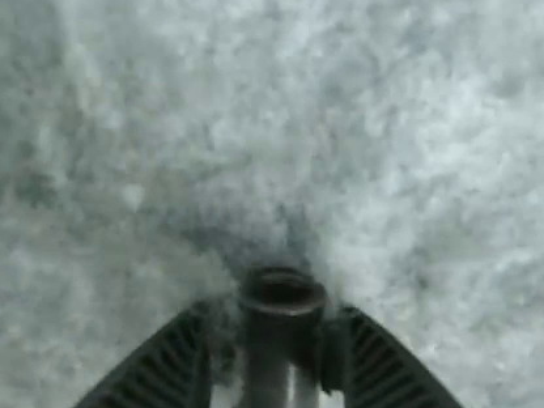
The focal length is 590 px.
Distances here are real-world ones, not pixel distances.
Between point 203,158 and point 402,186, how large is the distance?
40mm

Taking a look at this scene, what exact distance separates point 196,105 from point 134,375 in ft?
0.17

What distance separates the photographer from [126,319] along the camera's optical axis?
137mm

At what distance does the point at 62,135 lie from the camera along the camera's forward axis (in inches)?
4.89

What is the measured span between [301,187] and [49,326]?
0.07 m

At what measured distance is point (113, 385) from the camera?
9.7 centimetres

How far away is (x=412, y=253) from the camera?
11.9 centimetres

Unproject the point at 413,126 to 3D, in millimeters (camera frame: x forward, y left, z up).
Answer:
(111, -27, 15)

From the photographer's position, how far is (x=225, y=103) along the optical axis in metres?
0.12

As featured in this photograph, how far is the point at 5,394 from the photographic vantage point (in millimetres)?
150

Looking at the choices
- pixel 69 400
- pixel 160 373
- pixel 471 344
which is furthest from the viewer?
pixel 69 400

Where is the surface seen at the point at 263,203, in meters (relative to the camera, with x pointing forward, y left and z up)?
(0.121, 0.002, 0.000)

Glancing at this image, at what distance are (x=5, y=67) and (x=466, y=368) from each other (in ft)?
0.37

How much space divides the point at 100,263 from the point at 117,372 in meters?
0.04

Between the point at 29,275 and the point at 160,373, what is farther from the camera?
the point at 29,275

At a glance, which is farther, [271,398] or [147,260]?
[147,260]

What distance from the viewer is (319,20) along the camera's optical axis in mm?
108

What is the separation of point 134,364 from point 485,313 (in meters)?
0.07

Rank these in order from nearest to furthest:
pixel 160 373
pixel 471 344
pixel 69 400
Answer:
pixel 160 373 < pixel 471 344 < pixel 69 400

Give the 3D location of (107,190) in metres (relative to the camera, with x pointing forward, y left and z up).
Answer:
(0.126, 0.034, 0.003)

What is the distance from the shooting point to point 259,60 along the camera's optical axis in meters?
0.11

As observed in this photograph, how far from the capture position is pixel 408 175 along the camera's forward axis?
0.11 meters
